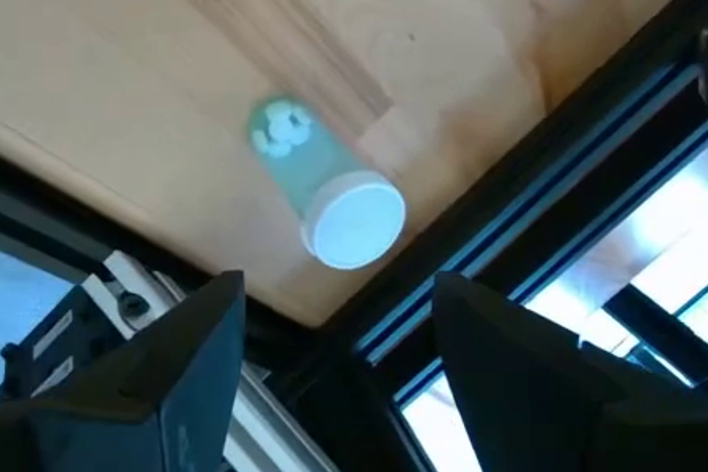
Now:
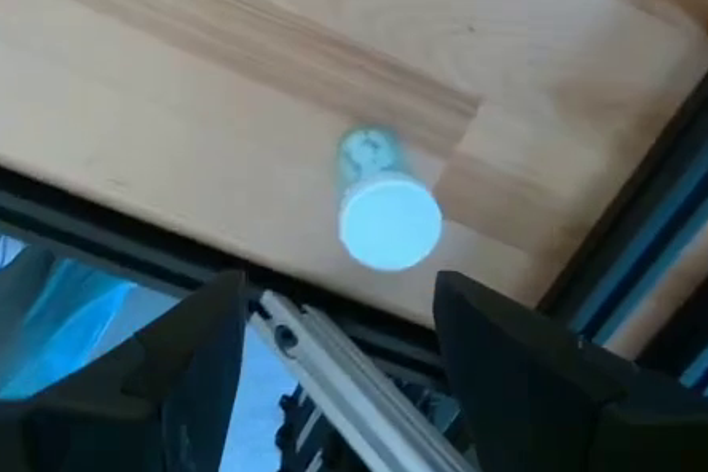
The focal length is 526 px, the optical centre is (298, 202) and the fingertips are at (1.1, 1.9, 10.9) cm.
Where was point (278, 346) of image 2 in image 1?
[119, 315]
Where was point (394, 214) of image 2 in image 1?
[366, 217]
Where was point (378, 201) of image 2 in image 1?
[360, 203]
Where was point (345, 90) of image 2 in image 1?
[284, 53]
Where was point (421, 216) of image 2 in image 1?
[386, 222]
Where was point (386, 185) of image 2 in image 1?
[372, 188]
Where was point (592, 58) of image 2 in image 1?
[476, 94]
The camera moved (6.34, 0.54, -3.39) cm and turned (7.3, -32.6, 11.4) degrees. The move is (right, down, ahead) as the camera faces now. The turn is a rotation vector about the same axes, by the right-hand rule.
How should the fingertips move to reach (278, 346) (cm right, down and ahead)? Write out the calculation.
Same point in image 1: (119, 315)
Lens distortion: small
Without the rotation = (119, 315) rotated by (-7.3, 32.6, -11.4) degrees = (459, 390)
Shift in x = 459 - 278 = 181 px
Pixels from centre = 459 - 298 = 161 px
Depth = (focal length * move right - pixels from centre * move ahead) / shift = (526 * 6.34 - 161 * (-3.39)) / 181 = (3334.84 - (-545.79)) / 181 = 3880.63 / 181 = 21.4 cm
Right of the camera = (x - centre x) * depth / focal length = (278 - 298) * 21.4 / 526 = -0.8 cm
Down from the camera = (y - centre y) * depth / focal length = (346 - 202) * 21.4 / 526 = 5.9 cm
From the fingertips = (right, down, depth) - fingertips = (-0.8, 5.9, 21.4) - (1.1, 1.9, 10.9) = (-1.9, 4.0, 10.5) cm
Between the fingers? no
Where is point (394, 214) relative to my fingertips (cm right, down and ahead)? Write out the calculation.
Same point in image 1: (366, 217)
Lens distortion: small
Without the rotation = (366, 217) rotated by (-7.3, 32.6, -11.4) degrees = (751, 246)
Shift in x = 751 - 394 = 357 px
Pixels from centre = 751 - 298 = 453 px
Depth = (focal length * move right - pixels from centre * move ahead) / shift = (526 * 6.34 - 453 * (-3.39)) / 357 = (3334.84 - (-1535.67)) / 357 = 4870.51 / 357 = 13.6 cm
Right of the camera = (x - centre x) * depth / focal length = (394 - 298) * 13.6 / 526 = 2.5 cm
Down from the camera = (y - centre y) * depth / focal length = (214 - 202) * 13.6 / 526 = 0.3 cm
From the fingertips = (right, down, depth) - fingertips = (2.5, 0.3, 13.6) - (1.1, 1.9, 10.9) = (1.4, -1.6, 2.7) cm
Between the fingers? no
